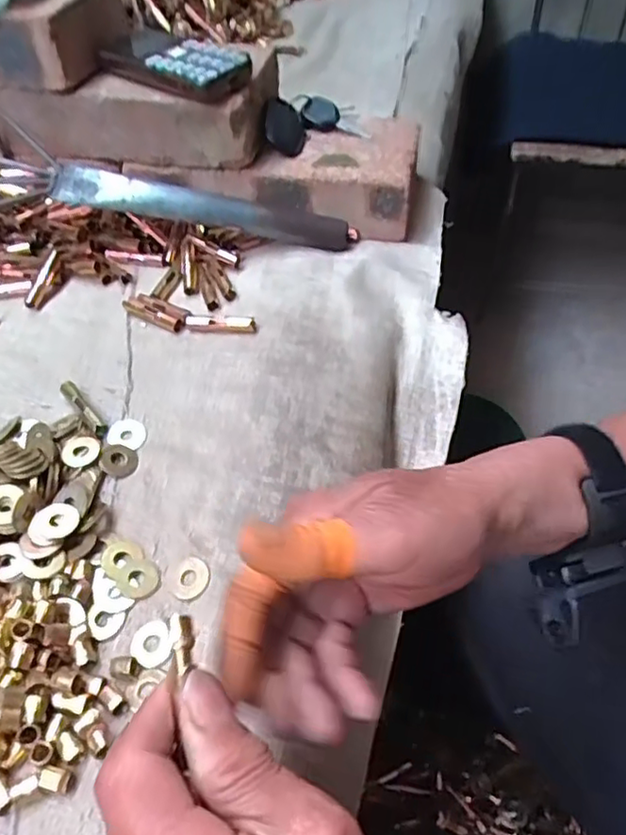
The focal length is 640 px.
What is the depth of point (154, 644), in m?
0.30
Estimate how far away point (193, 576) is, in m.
0.32
